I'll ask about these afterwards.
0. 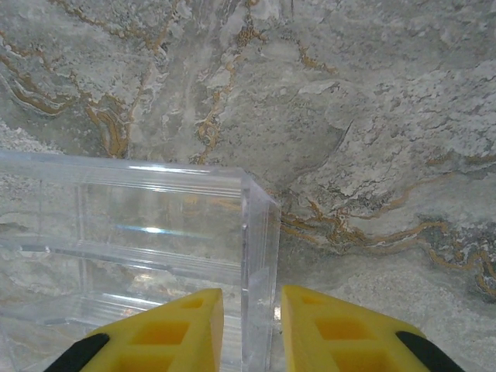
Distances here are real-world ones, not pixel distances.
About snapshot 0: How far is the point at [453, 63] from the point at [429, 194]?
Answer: 5.2 centimeters
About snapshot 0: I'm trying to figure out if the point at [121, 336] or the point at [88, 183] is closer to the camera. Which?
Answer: The point at [121, 336]
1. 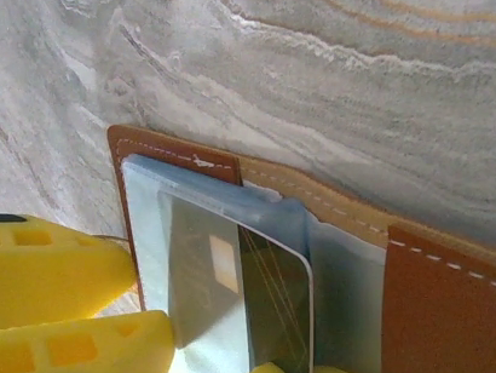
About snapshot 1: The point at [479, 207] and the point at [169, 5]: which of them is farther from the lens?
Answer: The point at [169, 5]
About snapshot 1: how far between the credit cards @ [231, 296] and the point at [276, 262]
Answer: 2.0 centimeters
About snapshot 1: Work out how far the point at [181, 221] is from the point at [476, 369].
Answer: 6.9 centimeters
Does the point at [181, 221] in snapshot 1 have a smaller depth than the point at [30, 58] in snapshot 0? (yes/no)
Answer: Yes
